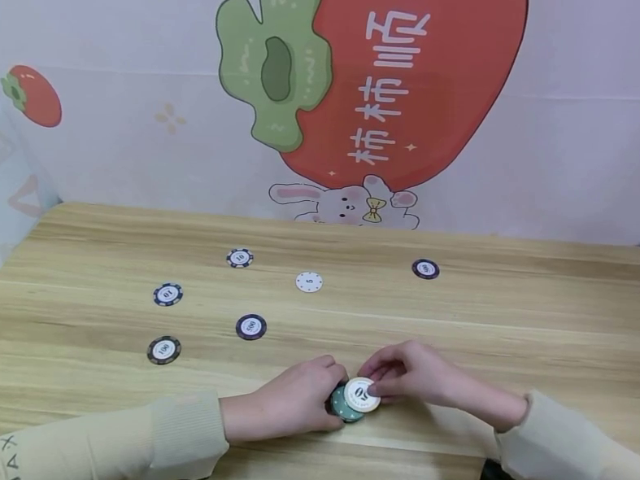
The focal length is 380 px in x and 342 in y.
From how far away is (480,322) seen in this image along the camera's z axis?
1.729 feet

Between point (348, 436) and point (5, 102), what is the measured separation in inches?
25.17

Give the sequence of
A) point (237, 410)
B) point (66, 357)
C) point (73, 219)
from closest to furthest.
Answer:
point (237, 410), point (66, 357), point (73, 219)

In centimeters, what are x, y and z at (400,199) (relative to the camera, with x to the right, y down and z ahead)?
(12.4, -6.9, 59.6)

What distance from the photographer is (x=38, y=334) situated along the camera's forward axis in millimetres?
464

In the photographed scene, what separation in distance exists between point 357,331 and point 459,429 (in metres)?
0.160

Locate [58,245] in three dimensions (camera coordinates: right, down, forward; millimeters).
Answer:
(-400, 9, 564)

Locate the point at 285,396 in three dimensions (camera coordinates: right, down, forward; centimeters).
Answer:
(-3.2, 15.8, 35.0)

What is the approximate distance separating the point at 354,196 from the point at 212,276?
10.03 inches

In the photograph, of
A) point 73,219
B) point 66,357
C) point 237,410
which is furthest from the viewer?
point 73,219

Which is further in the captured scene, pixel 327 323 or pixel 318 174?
pixel 318 174

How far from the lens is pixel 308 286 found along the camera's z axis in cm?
54.7

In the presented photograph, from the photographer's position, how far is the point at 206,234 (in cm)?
59.8

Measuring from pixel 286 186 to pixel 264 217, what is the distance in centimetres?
7.8

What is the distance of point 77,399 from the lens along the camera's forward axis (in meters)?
0.414

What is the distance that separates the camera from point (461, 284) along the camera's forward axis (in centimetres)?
57.1

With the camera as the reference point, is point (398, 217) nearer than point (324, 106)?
No

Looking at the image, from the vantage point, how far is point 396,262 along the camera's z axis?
59.1cm

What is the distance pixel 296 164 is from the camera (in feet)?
1.827

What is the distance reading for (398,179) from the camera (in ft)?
1.854

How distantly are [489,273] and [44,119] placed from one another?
0.685 metres

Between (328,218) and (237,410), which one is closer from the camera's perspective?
(237,410)

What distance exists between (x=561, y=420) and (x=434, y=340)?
19.1 cm
